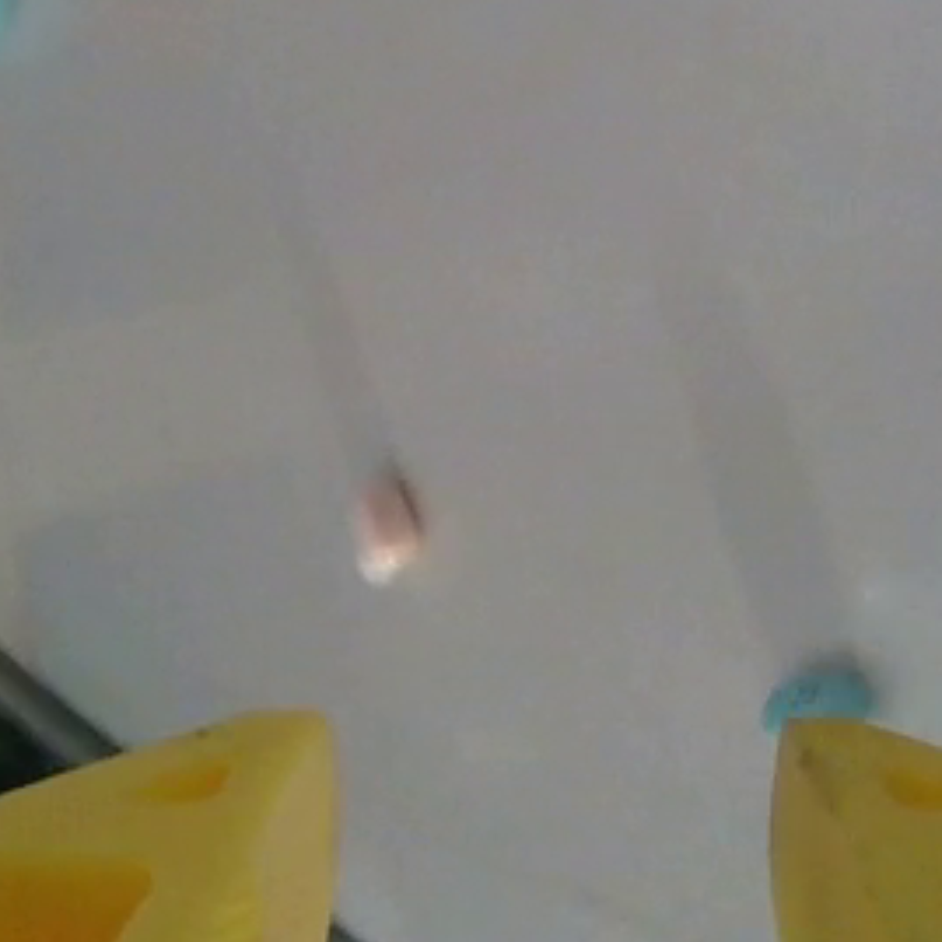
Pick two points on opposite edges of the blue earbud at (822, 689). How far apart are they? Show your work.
Actual size ≈ 2.2 cm
Edge pixels: (767, 698), (874, 682)
Apparent size = √((874 − 767)² + (698 − 682)²) = 108 px
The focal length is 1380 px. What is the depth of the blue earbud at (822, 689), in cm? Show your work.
Depth = focal length × actual size ÷ apparent size = 1380 × 2.2 ÷ 108 = 28.1 cm
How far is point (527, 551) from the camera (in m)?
0.322
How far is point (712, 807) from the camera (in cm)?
29.4
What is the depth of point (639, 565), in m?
0.297
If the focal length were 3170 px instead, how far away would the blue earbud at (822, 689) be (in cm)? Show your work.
Depth = focal length × actual size ÷ apparent size = 3170 × 2.2 ÷ 108 = 64.6 cm
